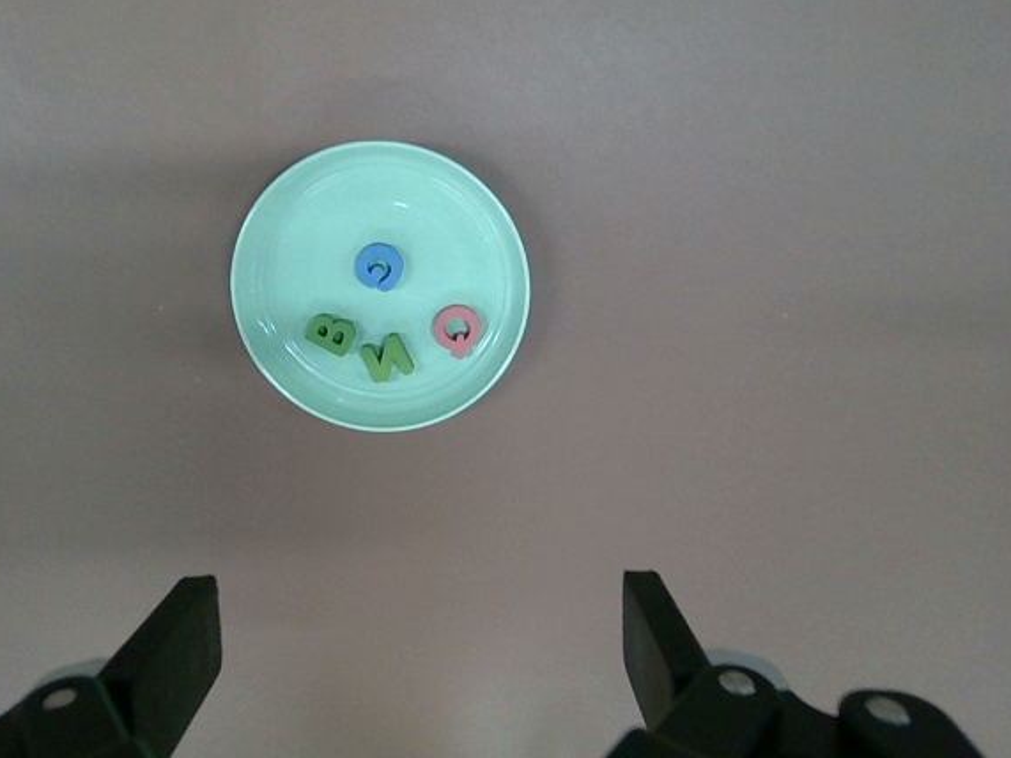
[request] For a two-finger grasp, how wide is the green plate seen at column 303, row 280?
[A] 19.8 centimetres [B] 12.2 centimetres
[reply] A
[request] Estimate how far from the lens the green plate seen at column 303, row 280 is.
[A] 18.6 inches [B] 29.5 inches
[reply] A
